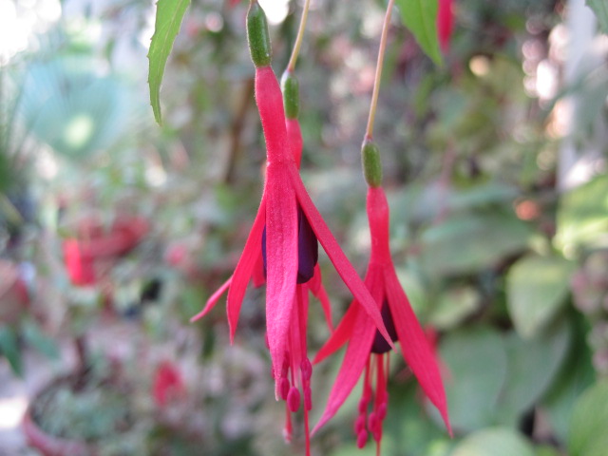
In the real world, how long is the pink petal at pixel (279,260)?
1.1 inches

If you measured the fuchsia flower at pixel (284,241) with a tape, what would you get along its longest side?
2.4 inches

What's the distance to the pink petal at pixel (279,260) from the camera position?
4.3 inches

